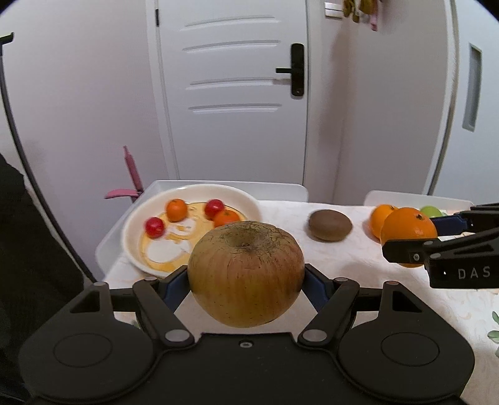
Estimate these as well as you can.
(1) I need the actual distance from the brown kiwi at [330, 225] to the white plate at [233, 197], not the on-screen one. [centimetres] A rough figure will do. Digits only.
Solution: 16
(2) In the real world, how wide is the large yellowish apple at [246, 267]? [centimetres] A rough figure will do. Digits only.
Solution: 6
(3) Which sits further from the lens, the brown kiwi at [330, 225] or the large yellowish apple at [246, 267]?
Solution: brown kiwi
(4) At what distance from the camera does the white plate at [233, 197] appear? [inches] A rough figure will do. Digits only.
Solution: 15
